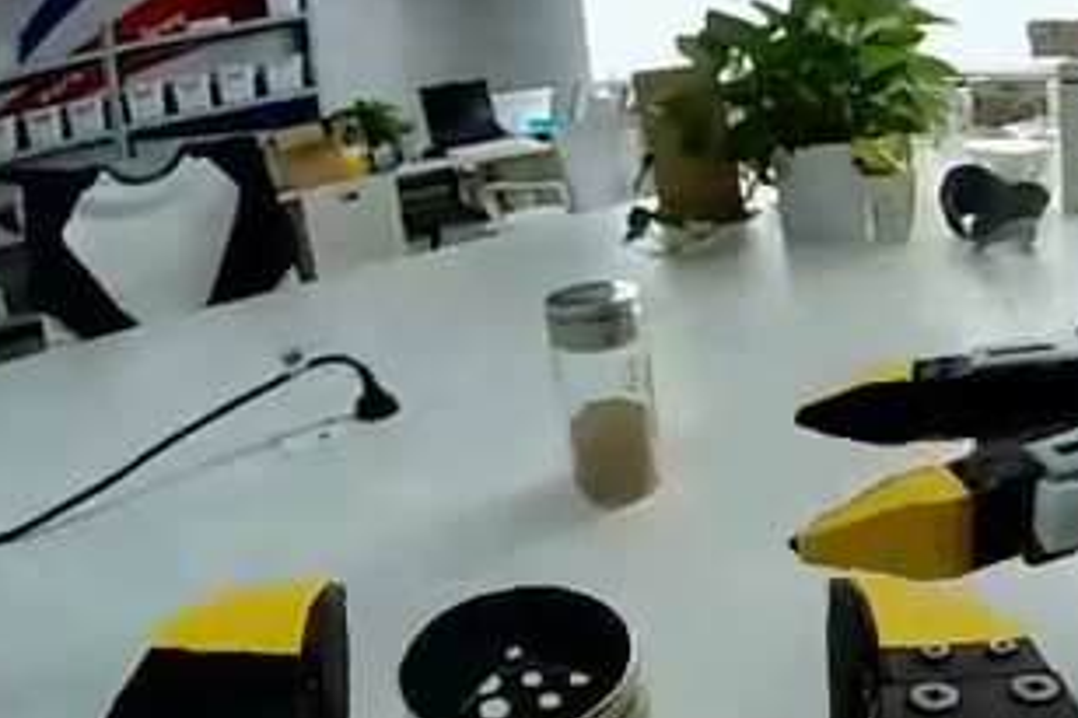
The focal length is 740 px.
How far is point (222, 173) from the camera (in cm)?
113.8
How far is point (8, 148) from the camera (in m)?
3.717
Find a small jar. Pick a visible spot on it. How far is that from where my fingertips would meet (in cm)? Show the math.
Where the fingertips would meet: pixel (579, 547), depth: about 12.4 cm
Small jar: pixel (607, 390), depth: about 40.1 cm
Forward = object depth - fingertip depth = 40.1 - 12.4 = 27.7 cm
Right of the fingertips: about 1.0 cm
Down from the fingertips: about 1.9 cm
Total distance = sqrt(forward^2 + right^2 + down^2) = sqrt(27.7^2 + 1.0^2 + 1.9^2) = 27.8 cm
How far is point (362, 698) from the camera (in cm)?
27.1
